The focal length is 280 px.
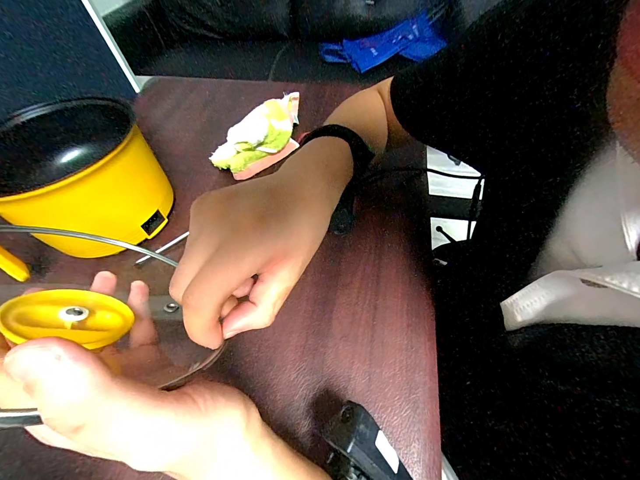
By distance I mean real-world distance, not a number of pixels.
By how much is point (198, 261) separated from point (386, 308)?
214mm

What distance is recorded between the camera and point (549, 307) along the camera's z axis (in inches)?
6.72

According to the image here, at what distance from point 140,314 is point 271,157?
1.037 ft

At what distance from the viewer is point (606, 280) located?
0.408 ft

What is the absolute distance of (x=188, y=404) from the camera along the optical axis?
11.1 centimetres

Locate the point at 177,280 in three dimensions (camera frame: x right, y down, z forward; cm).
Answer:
(-7.1, 2.0, 13.9)

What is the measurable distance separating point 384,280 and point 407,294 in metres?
0.03

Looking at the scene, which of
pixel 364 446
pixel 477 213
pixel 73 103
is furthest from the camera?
pixel 477 213

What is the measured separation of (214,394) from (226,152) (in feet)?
1.25

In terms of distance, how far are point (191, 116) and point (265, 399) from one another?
586 mm

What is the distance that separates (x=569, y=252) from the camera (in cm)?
16.1

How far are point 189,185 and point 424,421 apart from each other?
425 millimetres

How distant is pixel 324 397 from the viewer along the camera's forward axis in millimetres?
251

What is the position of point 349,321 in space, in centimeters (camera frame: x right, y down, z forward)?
(3.1, 8.5, 29.1)

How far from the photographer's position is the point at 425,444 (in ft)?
0.75

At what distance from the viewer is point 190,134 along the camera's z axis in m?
0.62

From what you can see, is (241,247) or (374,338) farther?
(374,338)

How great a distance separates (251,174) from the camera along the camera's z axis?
0.43m

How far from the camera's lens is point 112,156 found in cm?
28.3

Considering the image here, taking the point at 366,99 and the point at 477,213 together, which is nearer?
the point at 366,99

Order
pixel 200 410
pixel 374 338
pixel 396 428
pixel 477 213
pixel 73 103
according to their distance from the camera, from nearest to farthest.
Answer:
1. pixel 200 410
2. pixel 396 428
3. pixel 374 338
4. pixel 73 103
5. pixel 477 213

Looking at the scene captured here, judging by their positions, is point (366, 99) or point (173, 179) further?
point (173, 179)

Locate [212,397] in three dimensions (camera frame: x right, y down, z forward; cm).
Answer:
(-4.8, 7.0, 12.5)
